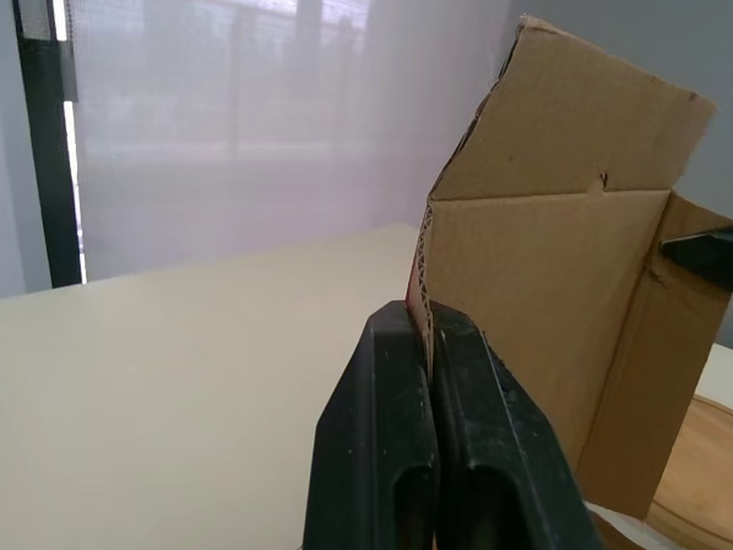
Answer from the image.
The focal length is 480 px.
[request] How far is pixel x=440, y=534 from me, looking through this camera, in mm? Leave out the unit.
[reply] 64
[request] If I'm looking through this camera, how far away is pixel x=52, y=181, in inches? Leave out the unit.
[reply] 22
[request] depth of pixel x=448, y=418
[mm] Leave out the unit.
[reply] 63
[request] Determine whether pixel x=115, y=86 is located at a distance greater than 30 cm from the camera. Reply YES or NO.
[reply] YES.
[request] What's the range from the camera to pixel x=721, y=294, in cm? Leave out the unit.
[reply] 21
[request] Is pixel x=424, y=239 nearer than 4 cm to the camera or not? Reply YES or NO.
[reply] NO.
